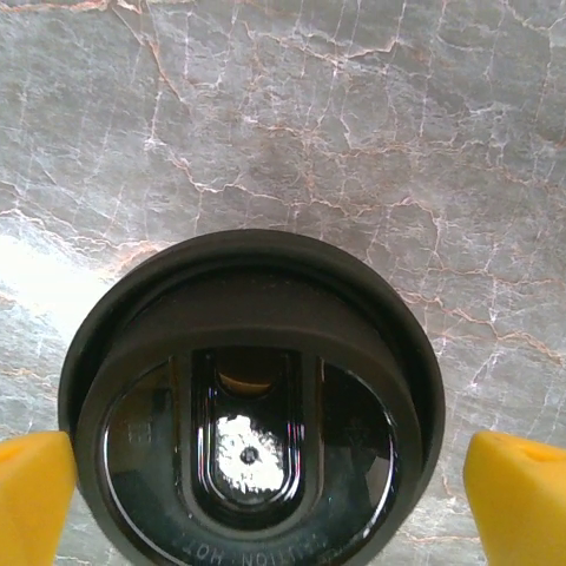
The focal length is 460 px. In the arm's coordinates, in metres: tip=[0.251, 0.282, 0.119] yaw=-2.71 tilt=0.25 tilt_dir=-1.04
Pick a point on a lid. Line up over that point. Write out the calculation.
Lid: pixel (251, 389)
Going straight down, the gripper lands at: (270, 439)
Offset right in the picture ≈ -0.004 m
Offset up in the picture ≈ 0.012 m
Picture right, in the arm's axes = (cos(yaw), sin(yaw)) = (cos(-2.71), sin(-2.71)) = (-0.908, -0.418)
Picture up, in the arm's axes = (-sin(yaw), cos(yaw)) = (0.418, -0.908)
Move = offset right · picture right + offset up · picture up = -0.004 · (-0.908, -0.418) + 0.012 · (0.418, -0.908) = (0.009, -0.009) m
Goal = tip + move = (0.251, 0.282) + (0.009, -0.009) = (0.260, 0.273) m
Distance to move = √(0.009² + (-0.009)²) = 0.013 m
Lined up already (within 0.02 m)? 0.013 < 0.02, so yes
